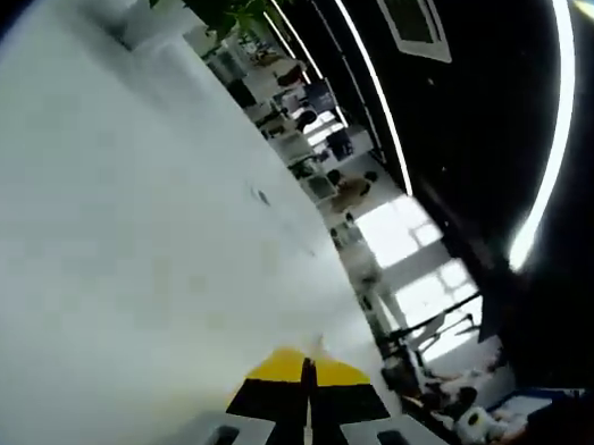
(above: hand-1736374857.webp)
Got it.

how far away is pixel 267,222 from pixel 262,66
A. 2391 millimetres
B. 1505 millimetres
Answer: A.
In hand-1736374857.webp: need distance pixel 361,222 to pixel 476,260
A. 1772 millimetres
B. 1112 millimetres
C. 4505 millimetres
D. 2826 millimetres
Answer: D.
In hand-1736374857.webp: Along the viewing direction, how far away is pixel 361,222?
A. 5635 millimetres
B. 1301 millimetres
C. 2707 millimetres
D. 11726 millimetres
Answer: A.
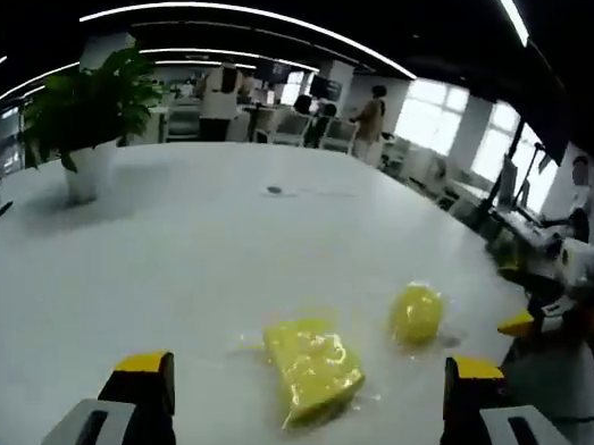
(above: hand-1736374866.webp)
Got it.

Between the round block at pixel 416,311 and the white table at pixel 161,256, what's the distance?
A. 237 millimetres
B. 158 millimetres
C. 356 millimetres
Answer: C.
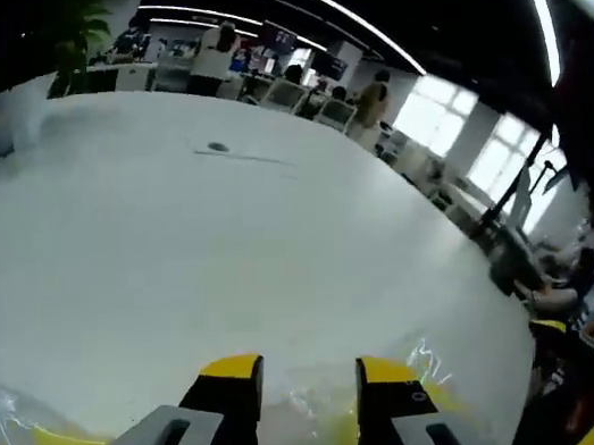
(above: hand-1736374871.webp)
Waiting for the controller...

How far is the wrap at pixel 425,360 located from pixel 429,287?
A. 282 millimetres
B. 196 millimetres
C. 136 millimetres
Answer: C.
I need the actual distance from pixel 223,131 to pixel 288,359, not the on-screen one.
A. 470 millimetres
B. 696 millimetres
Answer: A.
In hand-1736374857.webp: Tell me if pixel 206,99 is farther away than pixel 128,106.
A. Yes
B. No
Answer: A.
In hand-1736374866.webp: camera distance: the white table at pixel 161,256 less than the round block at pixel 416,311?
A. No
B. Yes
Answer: A.
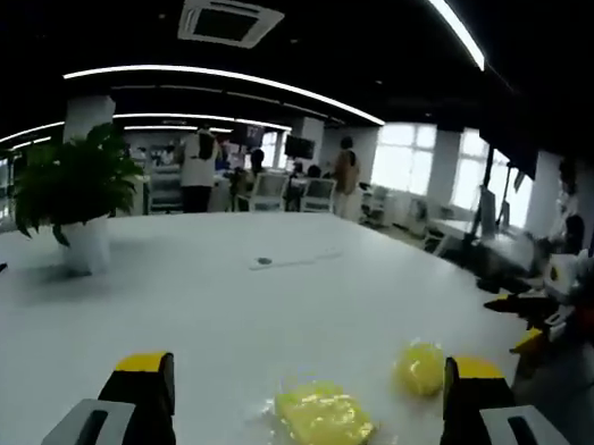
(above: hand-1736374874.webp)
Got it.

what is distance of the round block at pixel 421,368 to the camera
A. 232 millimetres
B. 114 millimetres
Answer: A.
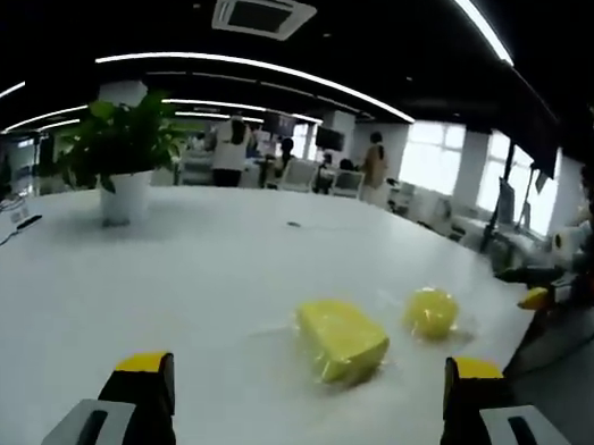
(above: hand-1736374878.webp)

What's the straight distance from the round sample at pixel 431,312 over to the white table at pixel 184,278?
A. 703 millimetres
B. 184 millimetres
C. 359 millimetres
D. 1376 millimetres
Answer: C.
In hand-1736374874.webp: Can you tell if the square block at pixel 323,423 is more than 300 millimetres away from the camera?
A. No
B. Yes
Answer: A.
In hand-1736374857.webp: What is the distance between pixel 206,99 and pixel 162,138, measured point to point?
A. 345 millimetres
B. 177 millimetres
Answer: A.
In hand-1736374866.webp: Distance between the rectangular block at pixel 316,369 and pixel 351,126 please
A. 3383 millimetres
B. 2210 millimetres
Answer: A.
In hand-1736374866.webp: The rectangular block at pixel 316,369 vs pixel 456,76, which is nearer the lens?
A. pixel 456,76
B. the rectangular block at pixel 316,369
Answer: B.
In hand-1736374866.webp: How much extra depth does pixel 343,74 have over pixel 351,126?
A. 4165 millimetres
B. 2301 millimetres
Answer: B.
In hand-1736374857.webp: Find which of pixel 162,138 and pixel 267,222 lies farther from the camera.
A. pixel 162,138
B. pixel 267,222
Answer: B.
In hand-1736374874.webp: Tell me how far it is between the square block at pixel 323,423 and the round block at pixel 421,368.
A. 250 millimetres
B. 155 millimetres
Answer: B.
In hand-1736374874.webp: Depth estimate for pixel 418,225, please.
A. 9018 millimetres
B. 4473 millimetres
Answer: B.
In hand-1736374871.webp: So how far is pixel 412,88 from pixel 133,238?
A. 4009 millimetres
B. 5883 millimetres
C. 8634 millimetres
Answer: B.
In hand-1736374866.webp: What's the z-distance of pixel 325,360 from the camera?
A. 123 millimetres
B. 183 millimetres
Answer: B.
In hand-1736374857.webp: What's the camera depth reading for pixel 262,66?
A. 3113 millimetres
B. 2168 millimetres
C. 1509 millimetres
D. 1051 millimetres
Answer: B.
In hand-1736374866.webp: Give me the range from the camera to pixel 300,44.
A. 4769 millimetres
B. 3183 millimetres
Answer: A.
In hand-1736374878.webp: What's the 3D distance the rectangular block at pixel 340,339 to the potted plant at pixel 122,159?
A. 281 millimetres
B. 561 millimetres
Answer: B.
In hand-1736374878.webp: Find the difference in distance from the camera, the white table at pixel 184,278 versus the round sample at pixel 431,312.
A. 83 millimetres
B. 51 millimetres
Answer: B.
